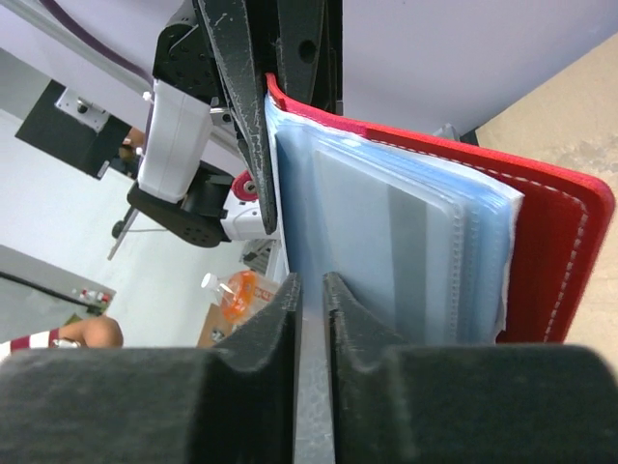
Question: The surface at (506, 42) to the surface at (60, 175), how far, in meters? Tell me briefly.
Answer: The real-world distance between the surface at (506, 42) and the surface at (60, 175) is approximately 2.87 meters.

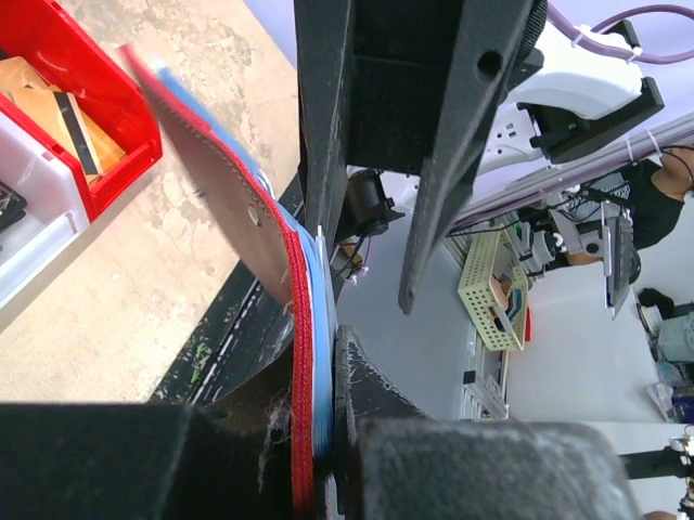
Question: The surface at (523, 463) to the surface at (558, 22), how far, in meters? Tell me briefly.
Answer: The real-world distance between the surface at (523, 463) and the surface at (558, 22) is approximately 0.38 meters.

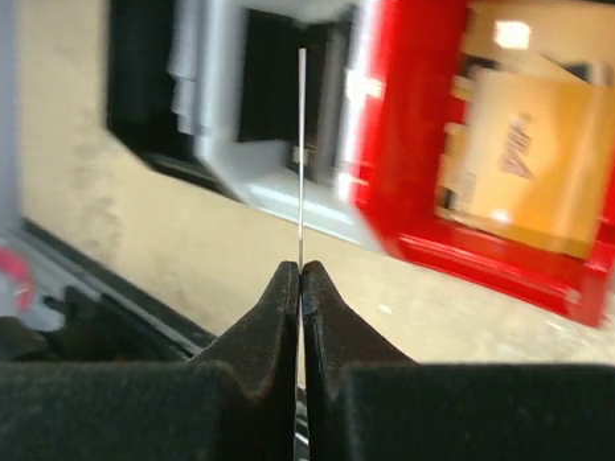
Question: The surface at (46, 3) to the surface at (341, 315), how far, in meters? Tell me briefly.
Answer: The real-world distance between the surface at (46, 3) and the surface at (341, 315) is approximately 0.64 meters.

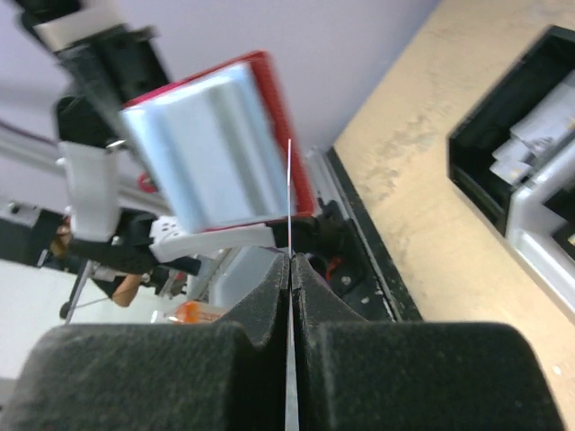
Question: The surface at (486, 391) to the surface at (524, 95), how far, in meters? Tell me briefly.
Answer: The real-world distance between the surface at (486, 391) and the surface at (524, 95) is approximately 0.45 meters.

